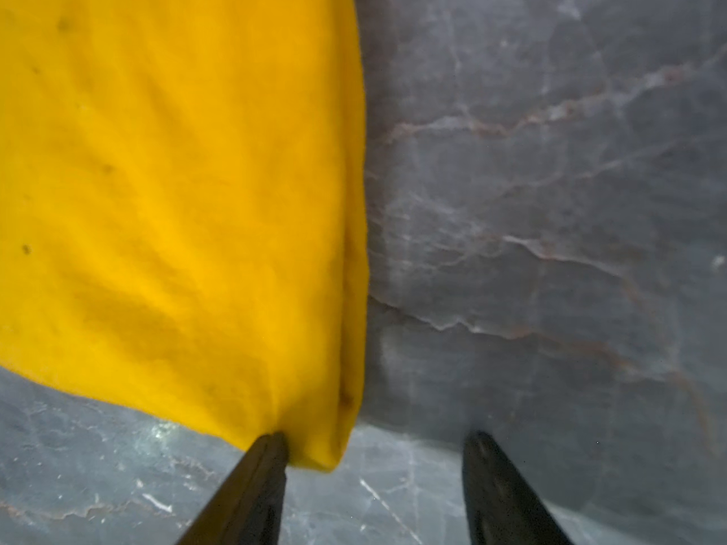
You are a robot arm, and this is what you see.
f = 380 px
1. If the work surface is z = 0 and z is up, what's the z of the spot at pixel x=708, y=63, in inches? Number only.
0.0
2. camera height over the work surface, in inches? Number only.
3.3
